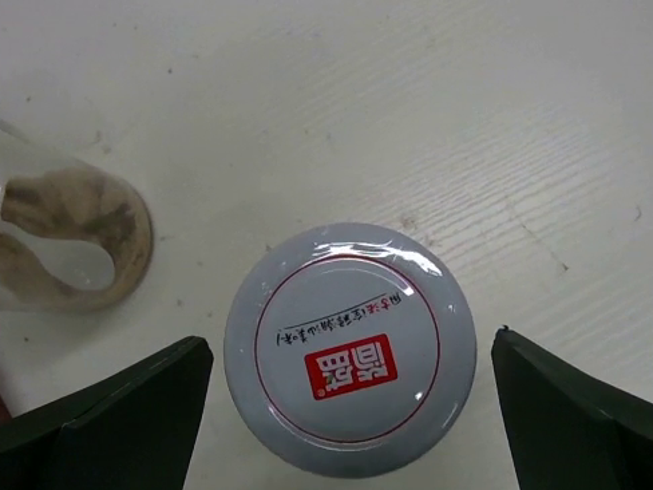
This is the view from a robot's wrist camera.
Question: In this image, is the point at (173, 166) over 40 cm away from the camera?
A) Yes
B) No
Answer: B

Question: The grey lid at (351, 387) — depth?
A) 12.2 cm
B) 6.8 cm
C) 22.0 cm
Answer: A

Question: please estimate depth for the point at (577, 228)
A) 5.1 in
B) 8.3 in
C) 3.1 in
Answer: B

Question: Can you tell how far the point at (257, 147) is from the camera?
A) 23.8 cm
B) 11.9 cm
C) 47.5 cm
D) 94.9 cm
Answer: A

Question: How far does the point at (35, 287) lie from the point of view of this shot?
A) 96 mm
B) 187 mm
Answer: B

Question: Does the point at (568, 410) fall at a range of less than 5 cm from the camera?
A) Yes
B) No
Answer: B

